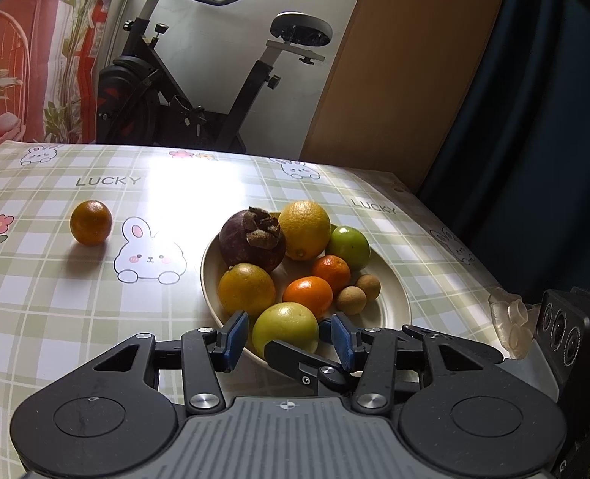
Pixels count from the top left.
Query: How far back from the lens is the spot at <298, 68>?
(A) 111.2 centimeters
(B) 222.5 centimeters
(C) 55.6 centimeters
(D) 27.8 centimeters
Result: A
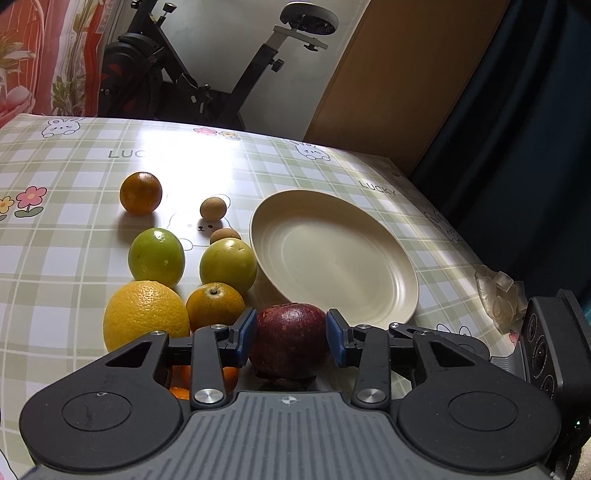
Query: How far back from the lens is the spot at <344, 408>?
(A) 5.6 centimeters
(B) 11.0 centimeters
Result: A
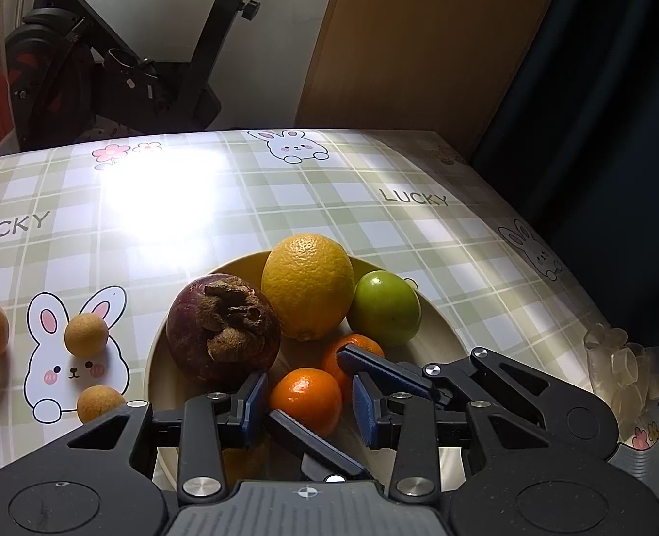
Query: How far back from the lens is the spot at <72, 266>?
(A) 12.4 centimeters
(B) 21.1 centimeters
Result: B
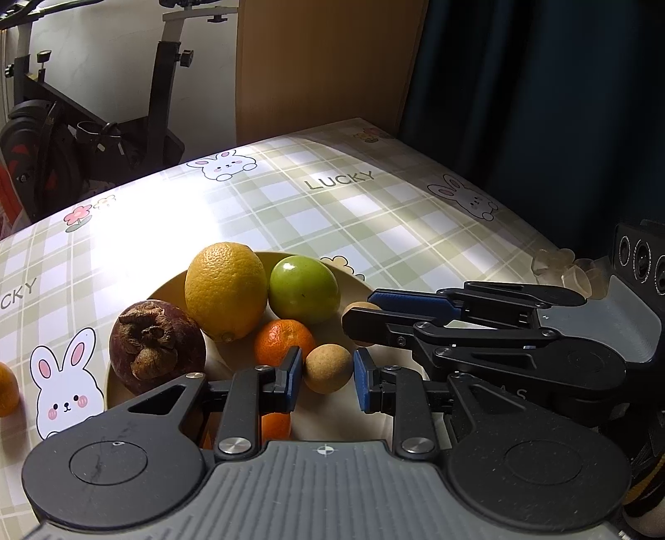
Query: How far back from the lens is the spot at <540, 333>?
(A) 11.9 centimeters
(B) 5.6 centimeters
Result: A
